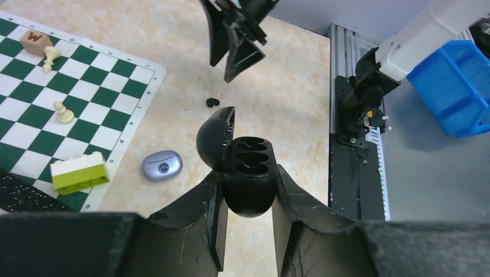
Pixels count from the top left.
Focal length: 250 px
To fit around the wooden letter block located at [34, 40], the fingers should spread 1.5 inches.
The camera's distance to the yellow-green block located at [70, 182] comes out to 13.4 inches.
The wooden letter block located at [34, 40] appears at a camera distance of 16.9 inches.
